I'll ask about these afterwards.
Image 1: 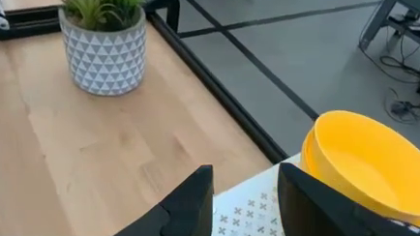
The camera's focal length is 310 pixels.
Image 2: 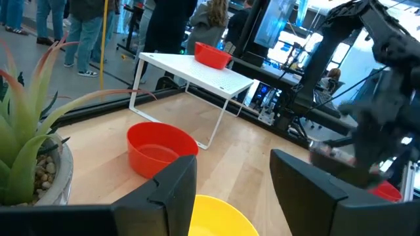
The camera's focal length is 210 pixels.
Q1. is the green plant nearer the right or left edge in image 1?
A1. left

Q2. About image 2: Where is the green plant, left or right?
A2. left

